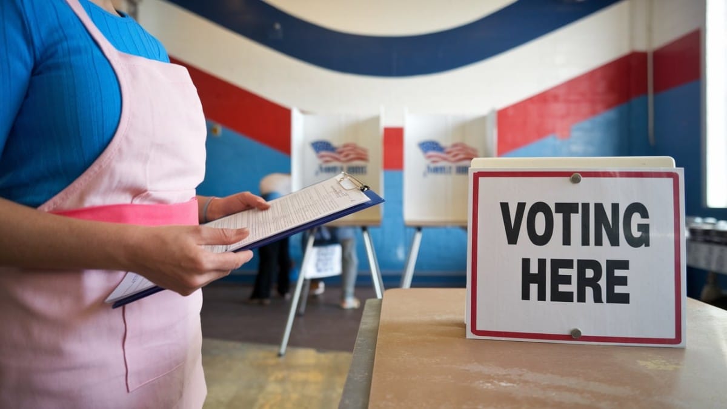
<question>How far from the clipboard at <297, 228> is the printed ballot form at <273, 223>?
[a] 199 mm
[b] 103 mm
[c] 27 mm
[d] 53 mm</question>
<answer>d</answer>
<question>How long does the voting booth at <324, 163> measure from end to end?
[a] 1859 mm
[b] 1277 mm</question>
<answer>b</answer>
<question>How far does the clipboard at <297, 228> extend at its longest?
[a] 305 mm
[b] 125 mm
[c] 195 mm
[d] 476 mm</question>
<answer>a</answer>
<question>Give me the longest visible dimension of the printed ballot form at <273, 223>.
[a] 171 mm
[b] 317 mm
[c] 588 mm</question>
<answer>b</answer>
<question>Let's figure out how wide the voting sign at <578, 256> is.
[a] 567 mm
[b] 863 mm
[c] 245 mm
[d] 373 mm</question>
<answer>c</answer>
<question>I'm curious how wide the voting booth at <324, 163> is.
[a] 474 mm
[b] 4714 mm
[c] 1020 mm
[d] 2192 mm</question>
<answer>a</answer>
